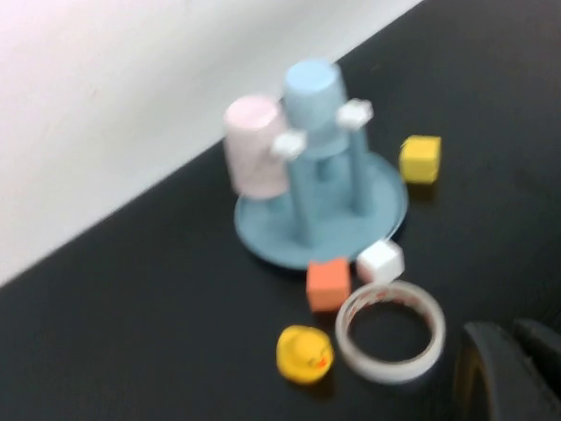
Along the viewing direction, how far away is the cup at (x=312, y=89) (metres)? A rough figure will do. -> About 0.57m.
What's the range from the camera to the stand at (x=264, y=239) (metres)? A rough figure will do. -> Roughly 0.63m from the viewpoint.
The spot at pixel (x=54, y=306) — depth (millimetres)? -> Estimated at 603mm.
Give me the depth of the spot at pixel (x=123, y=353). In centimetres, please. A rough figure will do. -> Its depth is about 55cm.
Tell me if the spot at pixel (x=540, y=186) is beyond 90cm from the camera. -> Nope.
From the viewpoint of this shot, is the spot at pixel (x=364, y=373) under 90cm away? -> Yep.
